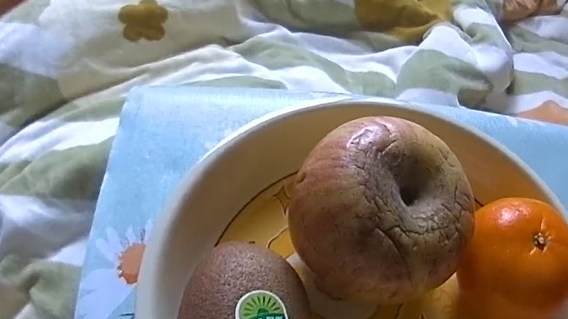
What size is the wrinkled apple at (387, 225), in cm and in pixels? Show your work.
Actual span ≈ 6.5 cm
Opposite edges: (338, 126), (422, 294)
Span in the image = √((422 - 338)² + (294 - 126)²) = 188 px
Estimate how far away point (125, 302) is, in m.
0.181
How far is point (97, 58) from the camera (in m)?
0.494
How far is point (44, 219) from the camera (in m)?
0.361
